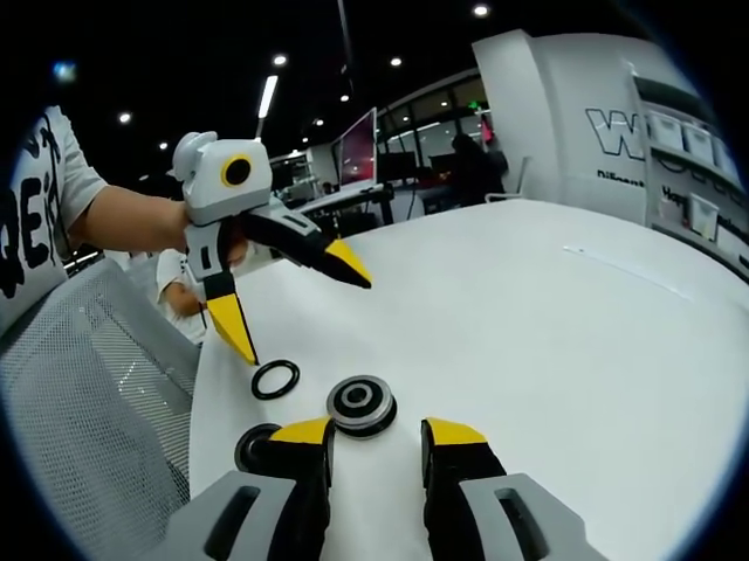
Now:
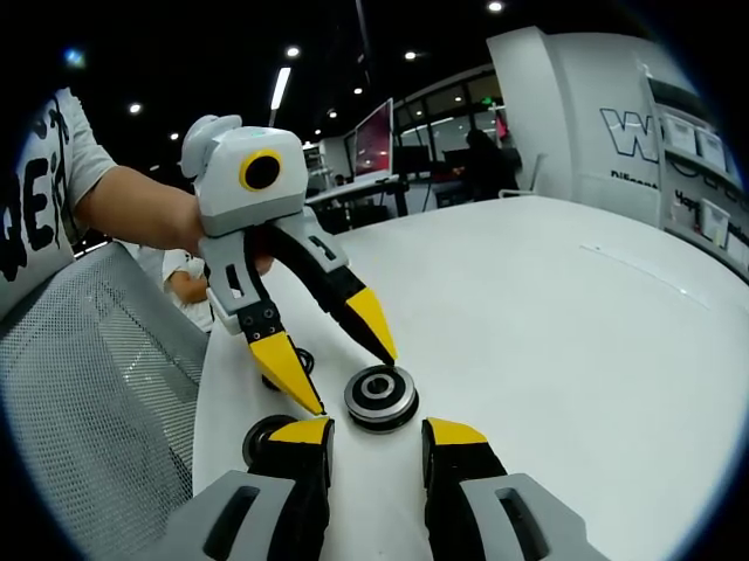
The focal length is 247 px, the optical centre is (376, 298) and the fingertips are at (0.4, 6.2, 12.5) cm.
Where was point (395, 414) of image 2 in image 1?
[374, 420]
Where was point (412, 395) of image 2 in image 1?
[389, 403]
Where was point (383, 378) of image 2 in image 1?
[362, 387]
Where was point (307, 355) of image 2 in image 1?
[292, 367]
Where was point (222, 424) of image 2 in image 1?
[217, 433]
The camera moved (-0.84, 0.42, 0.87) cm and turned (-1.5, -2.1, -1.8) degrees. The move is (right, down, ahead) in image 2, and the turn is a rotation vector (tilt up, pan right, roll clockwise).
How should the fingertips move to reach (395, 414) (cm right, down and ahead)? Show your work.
Match in image 1: (374, 420)
Lens distortion: small
Corrected for the turn = (374, 420) rotated by (1.5, 2.1, 1.8) degrees = (379, 412)
Disparity in x = 379 - 395 = -16 px
Pixels from centre = 379 - 376 = 3 px
Depth = (focal length · move right - pixels from centre · move ahead) / disparity = (247 · (-0.84) - 3 · 0.87) / (-16) = (-207.48 - 2.61) / (-16) = -210.09 / (-16) = 13.1 cm
Right of the camera ≈ 1.0 cm
Down from the camera ≈ 6.6 cm
Offset = (right, down, depth) - fingertips = (1.0, 6.6, 13.1) - (0.4, 6.2, 12.5) = (0.6, 0.4, 0.6) cm
Would the fingertips close on that exact spot? maybe
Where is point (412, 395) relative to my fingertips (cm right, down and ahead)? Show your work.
Match in image 1: (389, 403)
Lens distortion: small
Corrected for the turn = (389, 403) rotated by (1.5, 2.1, 1.8) degrees = (395, 396)
Disparity in x = 395 - 412 = -17 px
Pixels from centre = 395 - 376 = 19 px
Depth = (focal length · move right - pixels from centre · move ahead) / disparity = (247 · (-0.84) - 19 · 0.87) / (-17) = (-207.48 - 16.53) / (-17) = -224.01 / (-17) = 13.2 cm
Right of the camera ≈ 2.0 cm
Down from the camera ≈ 5.5 cm
Offset = (right, down, depth) - fingertips = (2.0, 5.5, 13.2) - (0.4, 6.2, 12.5) = (1.6, -0.7, 0.7) cm
Would the fingertips close on that exact spot? maybe
